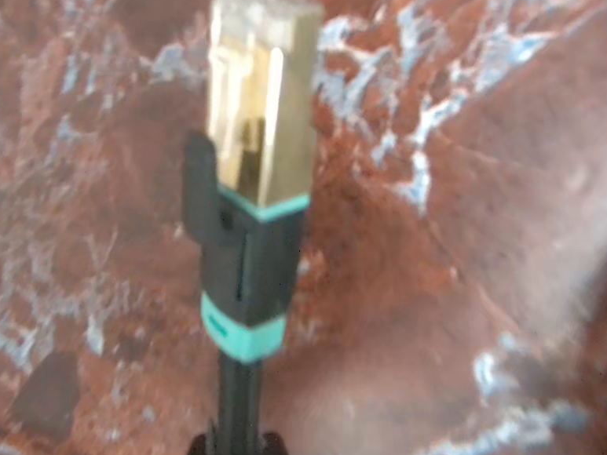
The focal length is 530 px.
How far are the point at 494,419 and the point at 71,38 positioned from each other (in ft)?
0.314

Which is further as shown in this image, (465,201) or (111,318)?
(111,318)

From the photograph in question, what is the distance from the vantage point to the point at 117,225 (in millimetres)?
97

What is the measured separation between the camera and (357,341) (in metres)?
0.100

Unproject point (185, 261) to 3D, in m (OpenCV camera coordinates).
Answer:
(-0.022, 0.006, 0.098)

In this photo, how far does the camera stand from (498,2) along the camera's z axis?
7.3 centimetres

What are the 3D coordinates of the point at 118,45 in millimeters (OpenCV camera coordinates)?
(-31, -28, 82)

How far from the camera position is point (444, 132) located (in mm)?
81

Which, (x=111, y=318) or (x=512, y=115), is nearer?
(x=512, y=115)

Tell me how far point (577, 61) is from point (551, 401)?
5.4 centimetres

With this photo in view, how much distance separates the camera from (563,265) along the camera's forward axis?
0.088 m

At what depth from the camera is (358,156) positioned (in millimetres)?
85

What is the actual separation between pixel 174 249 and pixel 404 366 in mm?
45

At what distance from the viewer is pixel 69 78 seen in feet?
0.282

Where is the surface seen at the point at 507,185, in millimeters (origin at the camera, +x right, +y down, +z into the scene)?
(30, -6, 84)

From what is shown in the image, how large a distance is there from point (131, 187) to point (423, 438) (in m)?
0.069

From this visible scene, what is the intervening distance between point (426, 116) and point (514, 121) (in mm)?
12

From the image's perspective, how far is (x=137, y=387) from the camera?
0.372 feet

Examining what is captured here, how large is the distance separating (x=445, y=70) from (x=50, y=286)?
0.085 metres

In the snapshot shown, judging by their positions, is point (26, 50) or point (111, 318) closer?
point (26, 50)

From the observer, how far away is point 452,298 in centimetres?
9.3
